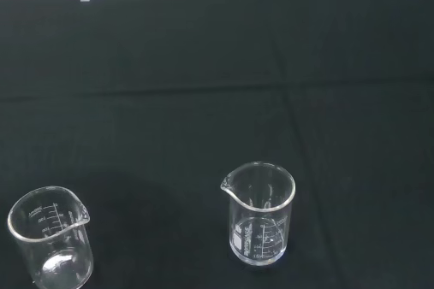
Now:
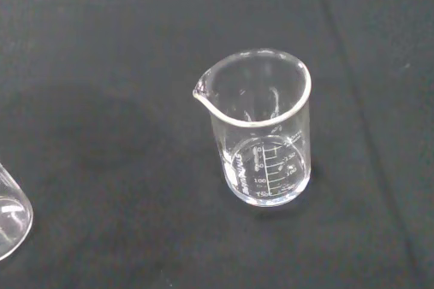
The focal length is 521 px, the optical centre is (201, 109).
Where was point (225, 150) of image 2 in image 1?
[237, 225]
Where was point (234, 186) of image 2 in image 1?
[238, 250]
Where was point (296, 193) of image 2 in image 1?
[276, 258]
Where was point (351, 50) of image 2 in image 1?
[314, 162]
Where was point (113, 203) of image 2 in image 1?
[150, 257]
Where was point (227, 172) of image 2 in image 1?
[234, 239]
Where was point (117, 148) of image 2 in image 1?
[151, 218]
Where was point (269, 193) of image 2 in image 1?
[261, 256]
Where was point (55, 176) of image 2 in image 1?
[106, 235]
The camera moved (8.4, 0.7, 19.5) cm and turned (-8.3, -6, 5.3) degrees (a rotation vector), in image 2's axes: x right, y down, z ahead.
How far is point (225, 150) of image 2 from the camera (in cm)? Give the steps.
Match in image 1: (237, 225)
Lens distortion: small
Without the rotation = (237, 225) rotated by (8.3, 6, -5.3) degrees = (298, 143)
Parallax in x = 298 − 225 = 73 px
Pixels from centre = 298 − 201 = 97 px
Depth = (focal length × move right − pixels from centre × move ahead) ÷ parallax = (521 × 8.4 − 97 × 19.5) ÷ 73 = (4376.4 − 1891.5) ÷ 73 = 2484.9 ÷ 73 = 34.0 cm
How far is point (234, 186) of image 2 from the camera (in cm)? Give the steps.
Match in image 1: (238, 250)
Lens distortion: small
Without the rotation = (238, 250) rotated by (8.3, 6, -5.3) degrees = (301, 167)
Parallax in x = 301 − 234 = 67 px
Pixels from centre = 301 − 201 = 100 px
Depth = (focal length × move right − pixels from centre × move ahead) ÷ parallax = (521 × 8.4 − 100 × 19.5) ÷ 67 = (4376.4 − 1950) ÷ 67 = 2426.4 ÷ 67 = 36.2 cm
